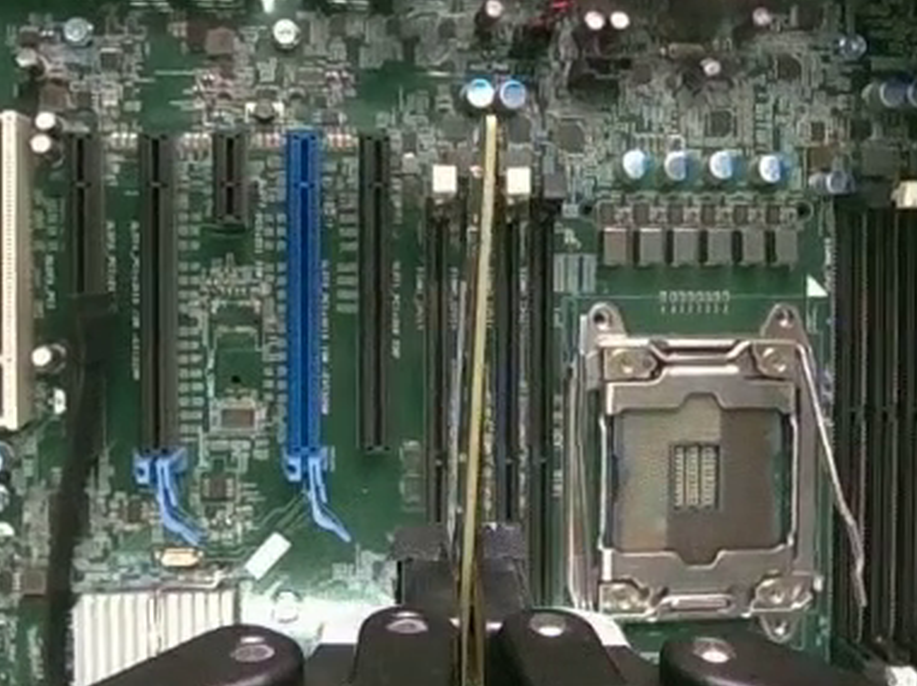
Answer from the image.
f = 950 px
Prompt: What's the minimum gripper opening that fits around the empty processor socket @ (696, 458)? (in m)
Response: The empty processor socket @ (696, 458): about 0.077m.

